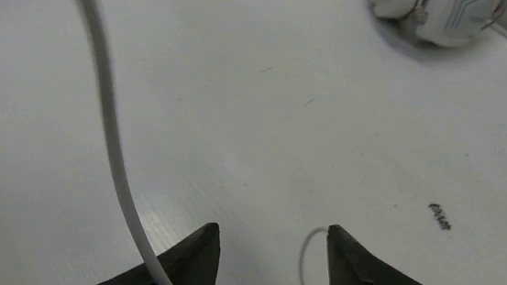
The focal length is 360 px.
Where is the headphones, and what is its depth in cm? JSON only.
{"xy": [444, 6], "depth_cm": 39.2}
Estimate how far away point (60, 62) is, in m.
0.365
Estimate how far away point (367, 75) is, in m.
0.415
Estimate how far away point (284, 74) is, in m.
0.399
